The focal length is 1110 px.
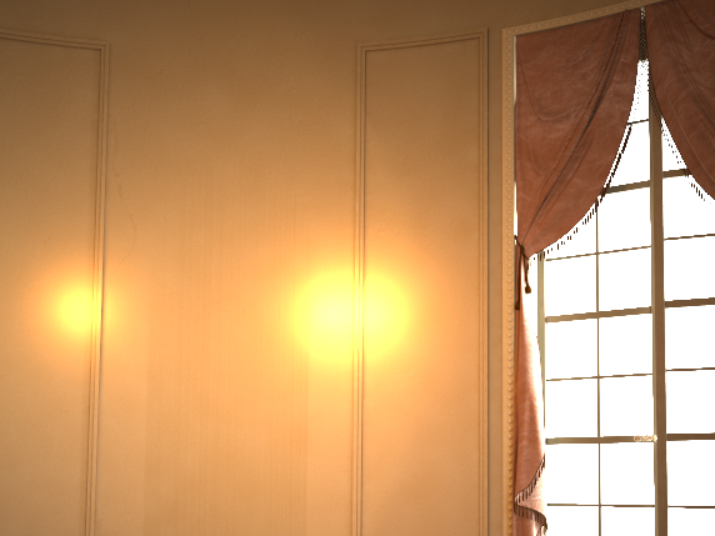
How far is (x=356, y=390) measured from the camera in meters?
5.68

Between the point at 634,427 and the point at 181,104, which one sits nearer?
the point at 634,427

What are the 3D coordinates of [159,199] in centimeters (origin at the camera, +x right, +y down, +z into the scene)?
(-105, -36, 594)

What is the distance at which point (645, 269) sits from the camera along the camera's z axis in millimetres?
5461

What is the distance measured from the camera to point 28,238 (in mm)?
5746

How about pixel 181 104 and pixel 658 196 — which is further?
pixel 181 104

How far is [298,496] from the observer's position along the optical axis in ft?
18.5

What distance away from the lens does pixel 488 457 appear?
5425 millimetres

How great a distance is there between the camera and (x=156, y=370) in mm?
5755

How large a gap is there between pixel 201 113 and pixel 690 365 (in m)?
2.85

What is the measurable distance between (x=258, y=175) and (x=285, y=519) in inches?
72.0

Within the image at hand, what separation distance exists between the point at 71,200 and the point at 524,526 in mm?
2862

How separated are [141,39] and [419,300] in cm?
207

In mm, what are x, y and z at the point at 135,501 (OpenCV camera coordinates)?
(-1146, 1202, 5599)

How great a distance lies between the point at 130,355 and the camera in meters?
5.75

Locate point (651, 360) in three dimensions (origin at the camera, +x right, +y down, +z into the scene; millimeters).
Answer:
(1412, 447, 5354)

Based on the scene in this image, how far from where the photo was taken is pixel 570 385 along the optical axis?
557 cm

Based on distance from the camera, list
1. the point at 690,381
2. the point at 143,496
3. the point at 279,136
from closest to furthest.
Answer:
the point at 690,381 < the point at 143,496 < the point at 279,136

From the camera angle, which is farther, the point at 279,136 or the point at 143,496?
the point at 279,136

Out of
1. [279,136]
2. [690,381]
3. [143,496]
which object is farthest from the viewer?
[279,136]

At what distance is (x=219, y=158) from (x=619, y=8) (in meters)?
2.15

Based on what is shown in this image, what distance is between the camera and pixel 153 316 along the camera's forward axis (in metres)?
5.81

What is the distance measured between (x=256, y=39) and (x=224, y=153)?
65cm
